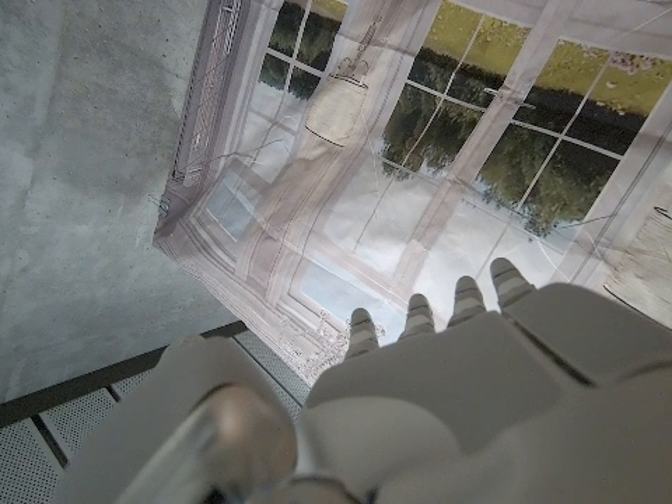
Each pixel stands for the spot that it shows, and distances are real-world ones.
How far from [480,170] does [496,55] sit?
0.576ft

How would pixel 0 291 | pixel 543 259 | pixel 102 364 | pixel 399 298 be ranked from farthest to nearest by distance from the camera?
pixel 102 364 → pixel 0 291 → pixel 399 298 → pixel 543 259

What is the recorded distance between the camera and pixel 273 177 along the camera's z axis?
0.699 meters

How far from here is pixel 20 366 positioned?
1.033 metres

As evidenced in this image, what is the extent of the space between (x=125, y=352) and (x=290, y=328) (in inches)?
40.46

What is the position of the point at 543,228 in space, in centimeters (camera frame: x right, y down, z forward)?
(28.0, -2.9, 39.4)

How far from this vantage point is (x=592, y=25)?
0.407 metres

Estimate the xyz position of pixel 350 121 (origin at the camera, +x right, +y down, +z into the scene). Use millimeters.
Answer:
(31, -230, 602)

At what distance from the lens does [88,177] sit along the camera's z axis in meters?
0.895

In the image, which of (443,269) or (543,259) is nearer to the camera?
(543,259)

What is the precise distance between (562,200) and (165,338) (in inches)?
61.86

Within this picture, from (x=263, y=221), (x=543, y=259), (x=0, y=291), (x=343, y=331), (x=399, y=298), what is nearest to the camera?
(x=543, y=259)

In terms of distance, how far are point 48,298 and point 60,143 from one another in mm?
441

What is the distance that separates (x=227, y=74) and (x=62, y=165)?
456 millimetres

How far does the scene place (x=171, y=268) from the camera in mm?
1278

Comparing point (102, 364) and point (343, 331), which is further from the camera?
point (102, 364)

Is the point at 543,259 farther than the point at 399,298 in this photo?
No

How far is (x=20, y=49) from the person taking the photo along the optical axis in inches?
26.94

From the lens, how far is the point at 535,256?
397mm

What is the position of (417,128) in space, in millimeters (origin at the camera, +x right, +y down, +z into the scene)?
(141, -194, 524)

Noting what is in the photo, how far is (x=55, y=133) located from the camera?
2.608 ft

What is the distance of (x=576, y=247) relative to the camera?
37.5cm

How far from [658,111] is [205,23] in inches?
35.11
